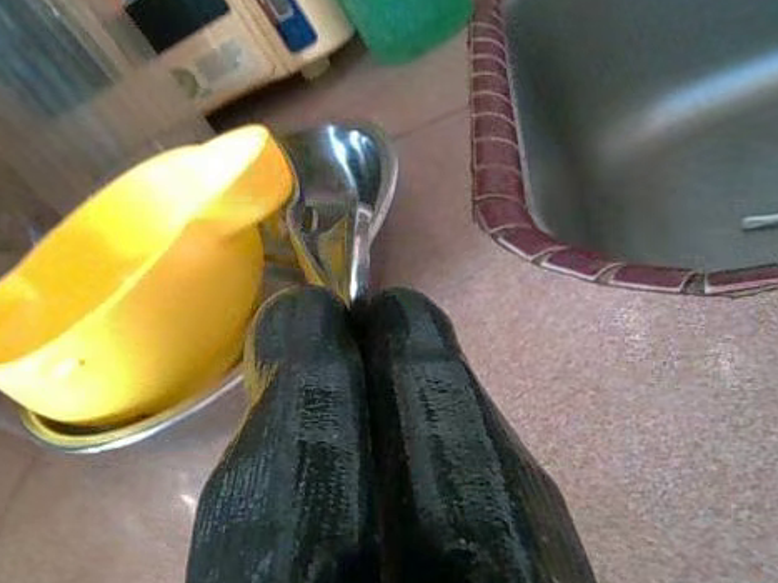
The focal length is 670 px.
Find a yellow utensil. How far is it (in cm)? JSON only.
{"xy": [122, 315], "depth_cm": 18.6}
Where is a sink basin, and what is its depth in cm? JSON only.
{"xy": [662, 27], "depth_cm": 38.7}
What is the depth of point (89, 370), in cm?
19.0
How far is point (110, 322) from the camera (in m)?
0.184
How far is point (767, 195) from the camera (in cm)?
35.1
